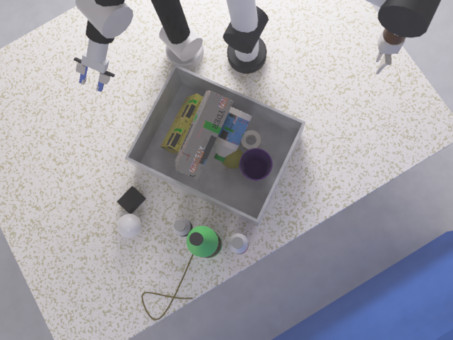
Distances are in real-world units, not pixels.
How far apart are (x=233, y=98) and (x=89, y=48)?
0.423 m

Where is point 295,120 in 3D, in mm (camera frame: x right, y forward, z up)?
(186, 1274, 134)

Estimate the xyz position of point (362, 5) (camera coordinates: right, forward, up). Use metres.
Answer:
(0.418, 1.456, 0.507)

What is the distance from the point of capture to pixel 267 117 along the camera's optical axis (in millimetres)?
1363

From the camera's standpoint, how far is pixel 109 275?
1342mm

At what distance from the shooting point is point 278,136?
138.8cm

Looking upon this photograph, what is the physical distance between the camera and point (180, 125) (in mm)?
1304

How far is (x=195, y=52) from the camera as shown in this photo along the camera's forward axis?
139.4cm

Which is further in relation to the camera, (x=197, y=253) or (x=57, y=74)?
(x=57, y=74)

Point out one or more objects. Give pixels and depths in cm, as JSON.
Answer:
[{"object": "ball", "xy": [129, 225], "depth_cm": 130.0}]

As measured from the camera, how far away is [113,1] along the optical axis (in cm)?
101.0

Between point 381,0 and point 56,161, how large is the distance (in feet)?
3.323

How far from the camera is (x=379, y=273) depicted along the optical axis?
1.870 meters

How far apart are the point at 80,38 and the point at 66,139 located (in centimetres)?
32.8

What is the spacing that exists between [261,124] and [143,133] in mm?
347

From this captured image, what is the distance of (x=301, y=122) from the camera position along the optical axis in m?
1.273

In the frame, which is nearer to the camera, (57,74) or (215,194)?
(215,194)

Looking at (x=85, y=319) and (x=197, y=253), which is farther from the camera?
(x=85, y=319)
